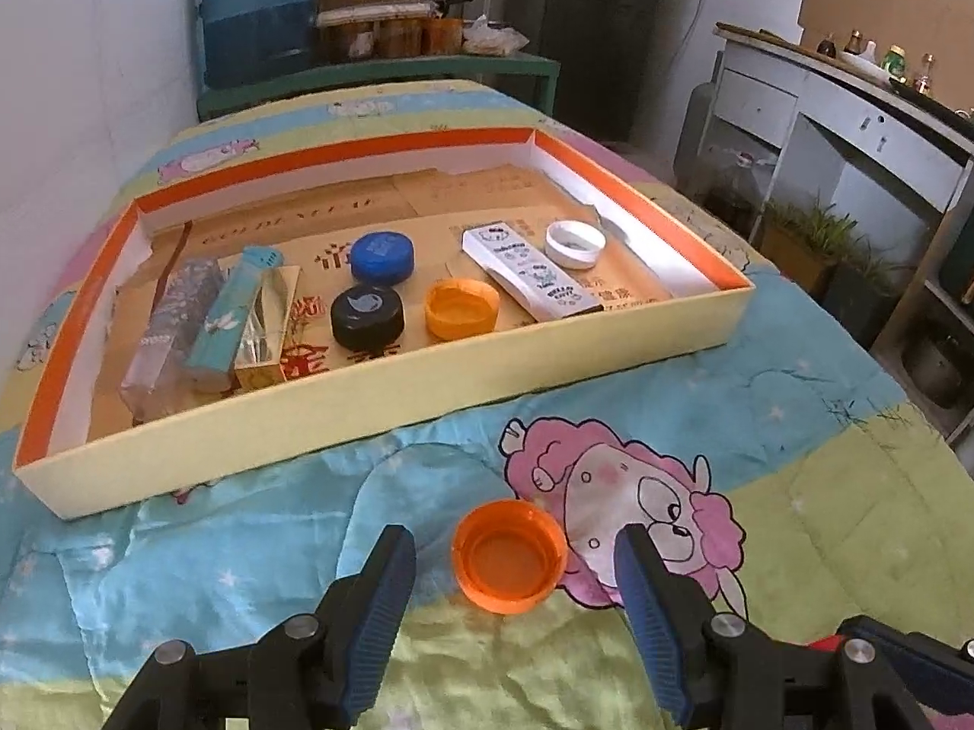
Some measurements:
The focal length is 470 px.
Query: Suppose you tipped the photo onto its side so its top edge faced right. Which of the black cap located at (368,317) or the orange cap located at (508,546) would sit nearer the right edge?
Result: the black cap
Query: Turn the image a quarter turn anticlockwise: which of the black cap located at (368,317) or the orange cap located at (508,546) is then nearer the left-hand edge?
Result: the black cap
